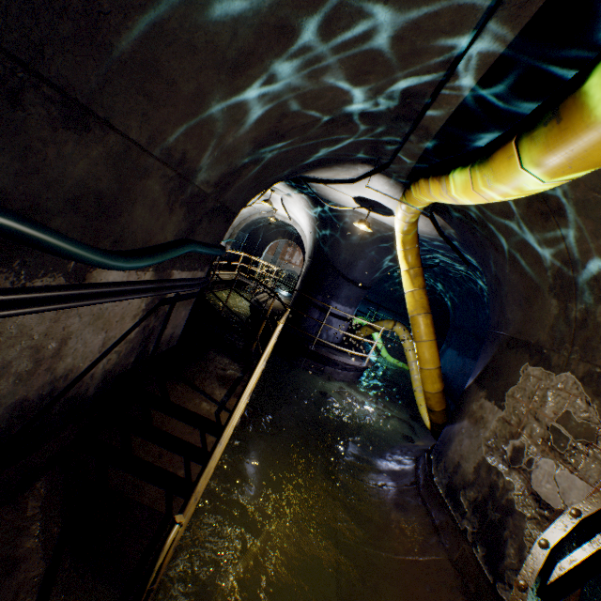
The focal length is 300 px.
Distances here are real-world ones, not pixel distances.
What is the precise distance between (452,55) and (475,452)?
14.9ft

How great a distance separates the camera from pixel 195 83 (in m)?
1.97

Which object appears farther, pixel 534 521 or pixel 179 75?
pixel 534 521

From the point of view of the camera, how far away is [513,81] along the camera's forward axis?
2131 millimetres

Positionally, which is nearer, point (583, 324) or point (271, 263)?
point (583, 324)

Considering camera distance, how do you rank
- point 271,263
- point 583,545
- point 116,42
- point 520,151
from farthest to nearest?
point 271,263 > point 583,545 > point 520,151 > point 116,42

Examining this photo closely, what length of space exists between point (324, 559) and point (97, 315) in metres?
3.58

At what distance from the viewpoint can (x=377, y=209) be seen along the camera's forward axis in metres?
6.70

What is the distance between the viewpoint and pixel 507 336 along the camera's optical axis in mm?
4348

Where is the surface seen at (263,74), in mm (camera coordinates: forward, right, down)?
(2242, -277, -1685)

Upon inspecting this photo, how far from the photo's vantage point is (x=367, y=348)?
1177cm

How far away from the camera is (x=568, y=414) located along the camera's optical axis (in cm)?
311

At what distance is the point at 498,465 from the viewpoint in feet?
12.2

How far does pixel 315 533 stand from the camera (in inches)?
146

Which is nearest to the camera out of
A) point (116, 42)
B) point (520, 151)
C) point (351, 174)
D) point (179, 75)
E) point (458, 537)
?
point (116, 42)

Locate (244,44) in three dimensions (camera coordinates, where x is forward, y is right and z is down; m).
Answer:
(1.91, -0.35, -1.63)

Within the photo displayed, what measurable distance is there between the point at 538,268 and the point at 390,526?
3.87m

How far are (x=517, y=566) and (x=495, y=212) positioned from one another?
3954mm

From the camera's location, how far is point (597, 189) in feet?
8.44

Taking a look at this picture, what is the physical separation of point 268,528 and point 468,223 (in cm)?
516

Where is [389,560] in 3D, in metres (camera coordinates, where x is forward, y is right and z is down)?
(3.57, 1.05, 3.08)

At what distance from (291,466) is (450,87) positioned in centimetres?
509

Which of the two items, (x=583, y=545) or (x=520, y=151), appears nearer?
(x=520, y=151)
